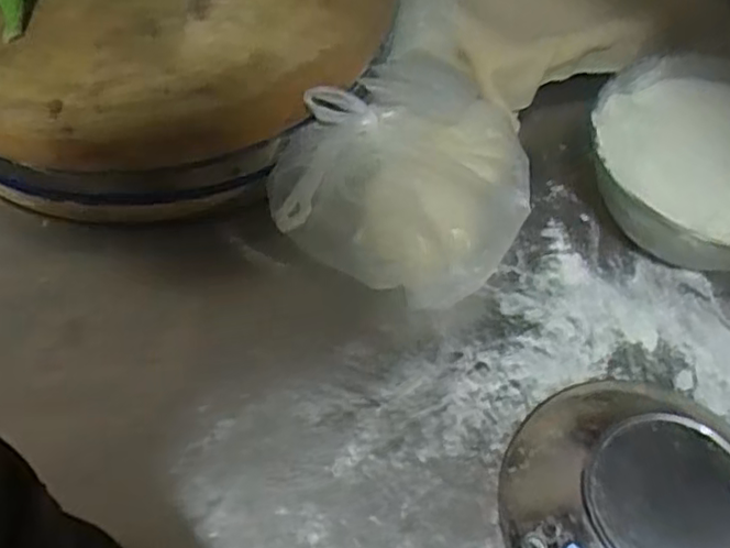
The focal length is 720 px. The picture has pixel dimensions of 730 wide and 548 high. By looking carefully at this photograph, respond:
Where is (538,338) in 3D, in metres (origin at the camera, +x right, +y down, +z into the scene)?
(0.138, 0.051, 0.576)

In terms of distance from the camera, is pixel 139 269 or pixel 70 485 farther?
pixel 139 269

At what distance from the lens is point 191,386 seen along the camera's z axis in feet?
1.805

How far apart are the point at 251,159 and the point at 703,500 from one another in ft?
1.326

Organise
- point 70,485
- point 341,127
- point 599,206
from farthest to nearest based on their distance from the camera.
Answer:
point 599,206, point 341,127, point 70,485

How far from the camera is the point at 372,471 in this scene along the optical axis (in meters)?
0.519

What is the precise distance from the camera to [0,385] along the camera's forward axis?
0.546 meters

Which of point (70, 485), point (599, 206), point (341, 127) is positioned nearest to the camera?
point (70, 485)

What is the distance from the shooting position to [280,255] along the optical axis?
61.1 centimetres

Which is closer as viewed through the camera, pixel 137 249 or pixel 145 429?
pixel 145 429

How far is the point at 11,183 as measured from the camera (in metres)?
0.599

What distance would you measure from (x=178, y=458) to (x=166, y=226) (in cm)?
20.5

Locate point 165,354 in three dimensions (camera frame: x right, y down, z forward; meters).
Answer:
(-0.156, 0.063, 0.566)

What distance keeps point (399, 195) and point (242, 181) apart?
0.130 m

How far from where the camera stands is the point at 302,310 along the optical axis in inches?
22.97

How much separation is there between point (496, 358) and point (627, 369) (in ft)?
0.330

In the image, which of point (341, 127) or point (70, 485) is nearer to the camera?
point (70, 485)

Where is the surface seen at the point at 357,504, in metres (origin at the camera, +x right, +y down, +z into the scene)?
(-0.005, 0.161, 0.507)

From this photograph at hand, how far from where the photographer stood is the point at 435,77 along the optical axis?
23.48 inches

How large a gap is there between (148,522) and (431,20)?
476 millimetres

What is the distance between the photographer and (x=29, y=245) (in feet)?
2.008

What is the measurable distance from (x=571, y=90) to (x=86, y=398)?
0.507 metres

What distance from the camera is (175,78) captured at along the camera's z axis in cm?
56.0
